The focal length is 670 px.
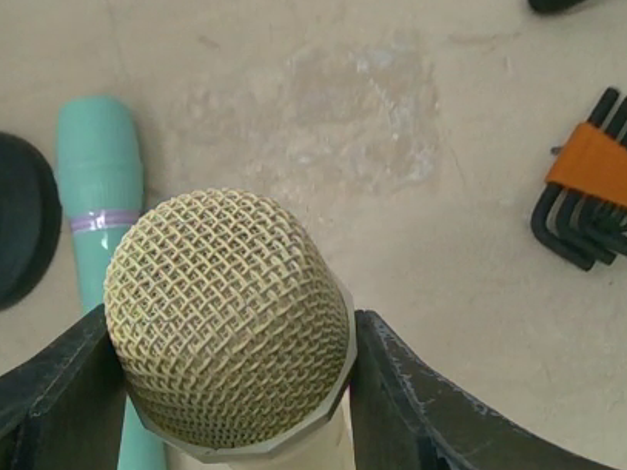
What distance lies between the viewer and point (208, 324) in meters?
0.113

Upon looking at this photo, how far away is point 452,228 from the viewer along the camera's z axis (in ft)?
1.041

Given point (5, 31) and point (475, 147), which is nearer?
point (475, 147)

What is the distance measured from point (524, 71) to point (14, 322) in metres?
0.307

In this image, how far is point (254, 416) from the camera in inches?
4.67

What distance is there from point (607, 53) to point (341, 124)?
0.416 feet

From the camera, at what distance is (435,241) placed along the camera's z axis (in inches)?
12.55

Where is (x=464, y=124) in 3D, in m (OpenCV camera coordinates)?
(0.072, -0.053, 0.320)

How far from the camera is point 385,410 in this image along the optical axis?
0.093 m

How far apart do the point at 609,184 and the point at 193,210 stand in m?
0.221

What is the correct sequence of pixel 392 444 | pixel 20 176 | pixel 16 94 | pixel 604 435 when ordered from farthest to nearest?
pixel 16 94 > pixel 20 176 > pixel 604 435 > pixel 392 444

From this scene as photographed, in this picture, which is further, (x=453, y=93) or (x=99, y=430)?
(x=453, y=93)

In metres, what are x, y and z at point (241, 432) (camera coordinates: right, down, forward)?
(-0.013, 0.035, 0.120)

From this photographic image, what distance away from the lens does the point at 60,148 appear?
0.335 meters

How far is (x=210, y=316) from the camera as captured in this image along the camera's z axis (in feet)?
0.372

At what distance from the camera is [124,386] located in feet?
0.393

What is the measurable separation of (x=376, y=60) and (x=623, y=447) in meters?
0.208

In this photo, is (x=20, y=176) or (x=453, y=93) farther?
(x=20, y=176)

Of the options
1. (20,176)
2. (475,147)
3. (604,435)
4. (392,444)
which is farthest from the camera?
(20,176)

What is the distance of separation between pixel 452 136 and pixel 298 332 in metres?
0.224

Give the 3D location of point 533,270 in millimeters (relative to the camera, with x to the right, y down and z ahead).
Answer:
(99, 16, 306)

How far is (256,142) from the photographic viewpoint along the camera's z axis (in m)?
0.348

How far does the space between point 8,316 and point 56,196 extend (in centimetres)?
7.5
